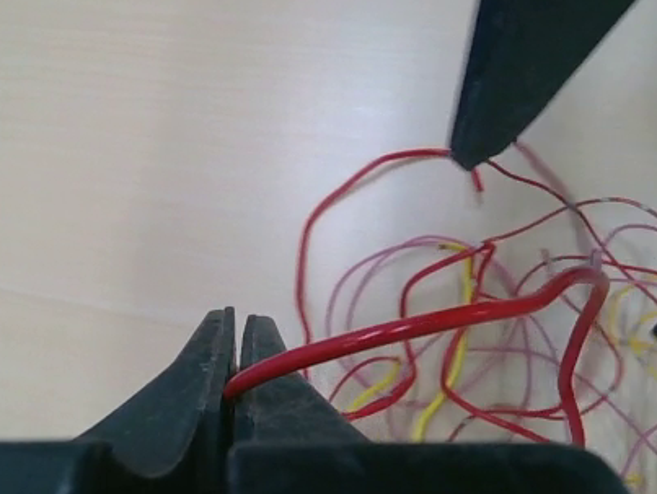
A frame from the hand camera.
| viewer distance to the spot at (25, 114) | 31.2 centimetres |
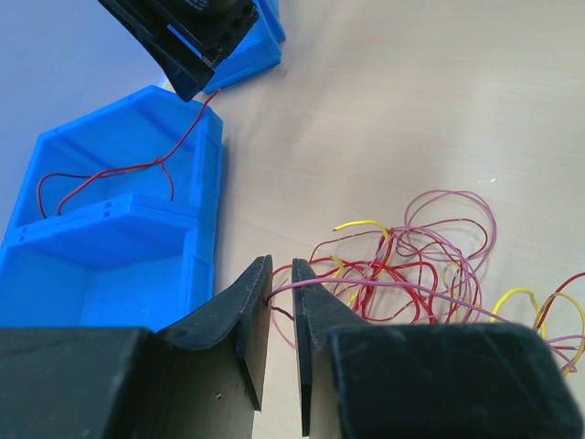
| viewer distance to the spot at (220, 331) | 7.4 centimetres |
